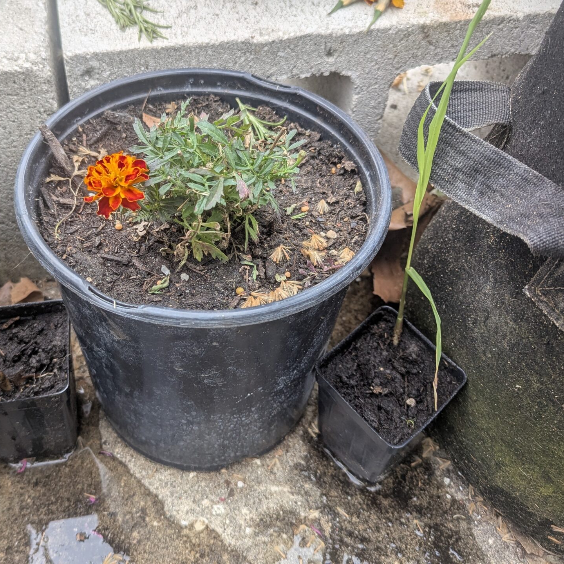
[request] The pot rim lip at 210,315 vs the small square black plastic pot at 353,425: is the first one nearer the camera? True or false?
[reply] True
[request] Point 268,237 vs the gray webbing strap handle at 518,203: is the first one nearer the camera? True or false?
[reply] False
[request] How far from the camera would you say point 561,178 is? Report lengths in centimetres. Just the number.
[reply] 45.2
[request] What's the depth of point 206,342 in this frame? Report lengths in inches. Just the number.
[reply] 18.9
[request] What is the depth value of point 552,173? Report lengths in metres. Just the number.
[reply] 0.457
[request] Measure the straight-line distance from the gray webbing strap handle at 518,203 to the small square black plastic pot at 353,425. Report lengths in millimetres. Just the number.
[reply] 230
